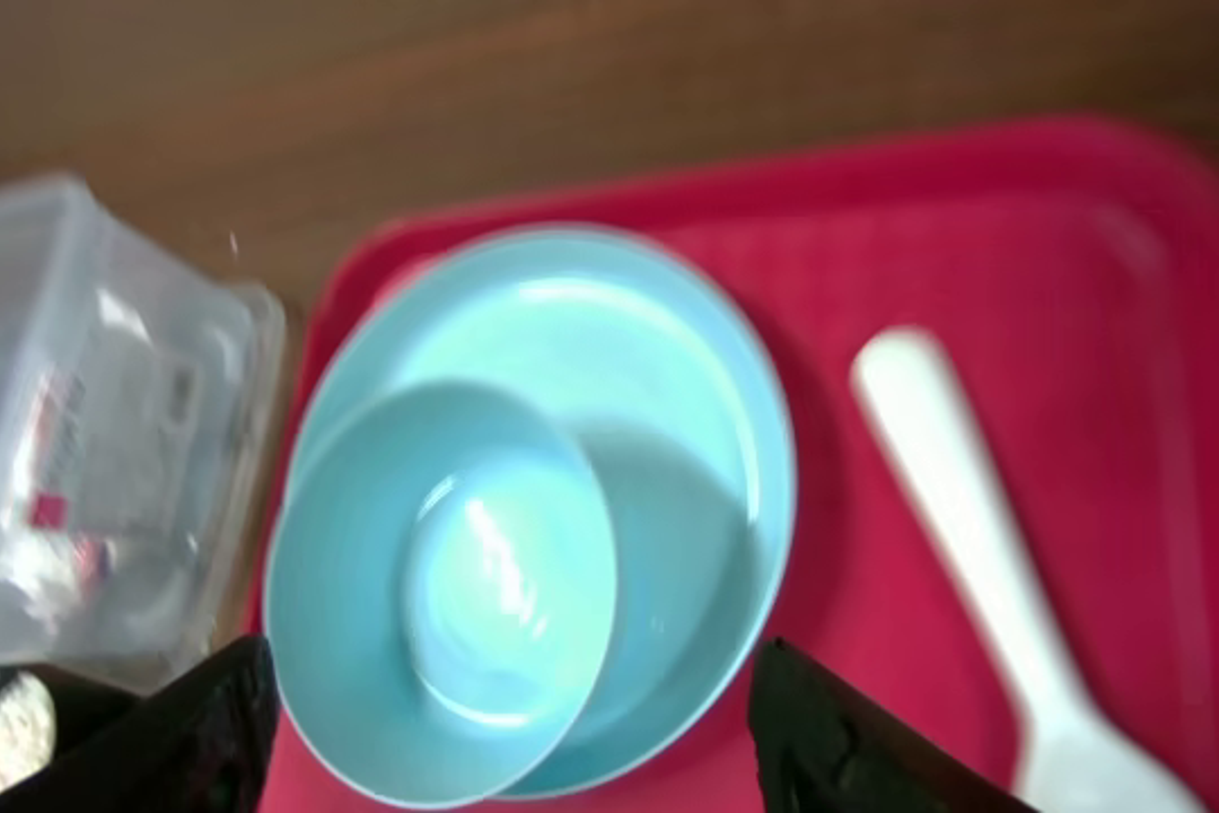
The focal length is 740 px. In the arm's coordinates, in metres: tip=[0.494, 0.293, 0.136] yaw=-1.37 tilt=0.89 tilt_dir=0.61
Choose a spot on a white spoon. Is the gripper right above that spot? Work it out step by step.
White spoon: at (971, 563)
Spot straight below the gripper: (710, 678)
Offset right in the picture ≈ 0.066 m
Offset up in the picture ≈ 0.027 m
Picture right, in the arm's axes = (cos(yaw), sin(yaw)) = (cos(-1.37), sin(-1.37)) = (0.199, -0.980)
Picture up, in the arm's axes = (-sin(yaw), cos(yaw)) = (0.980, 0.199)
Move = offset right × picture right + offset up × picture up = 0.066 × (0.199, -0.980) + 0.027 × (0.980, 0.199) = (0.040, -0.059) m
Goal = tip + move = (0.494, 0.293) + (0.040, -0.059) = (0.534, 0.234) m
Distance to move = √(0.040² + (-0.059)²) = 0.071 m
Lined up (within 0.02 m)? 0.071 ≥ 0.02, so no
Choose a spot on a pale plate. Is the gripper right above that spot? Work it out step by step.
Pale plate: at (687, 371)
Spot straight below the gripper: (710, 678)
Offset right in the picture ≈ -0.001 m
Offset up in the picture ≈ 0.093 m
Picture right, in the arm's axes = (cos(yaw), sin(yaw)) = (cos(-1.37), sin(-1.37)) = (0.199, -0.980)
Picture up, in the arm's axes = (-sin(yaw), cos(yaw)) = (0.980, 0.199)
Move = offset right × picture right + offset up × picture up = -0.001 × (0.199, -0.980) + 0.093 × (0.980, 0.199) = (0.091, 0.019) m
Goal = tip + move = (0.494, 0.293) + (0.091, 0.019) = (0.585, 0.312) m
Distance to move = √(0.091² + 0.019²) = 0.093 m
Lined up (within 0.02 m)? 0.093 ≥ 0.02, so no
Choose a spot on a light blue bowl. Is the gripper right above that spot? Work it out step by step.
Light blue bowl: at (452, 590)
Spot straight below the gripper: (710, 678)
Offset right in the picture ≈ -0.092 m
Offset up in the picture ≈ 0.029 m
Picture right, in the arm's axes = (cos(yaw), sin(yaw)) = (cos(-1.37), sin(-1.37)) = (0.199, -0.980)
Picture up, in the arm's axes = (-sin(yaw), cos(yaw)) = (0.980, 0.199)
Move = offset right × picture right + offset up × picture up = -0.092 × (0.199, -0.980) + 0.029 × (0.980, 0.199) = (0.010, 0.096) m
Goal = tip + move = (0.494, 0.293) + (0.010, 0.096) = (0.504, 0.389) m
Distance to move = √(0.010² + 0.096²) = 0.097 m
Lined up (within 0.02 m)? 0.097 ≥ 0.02, so no
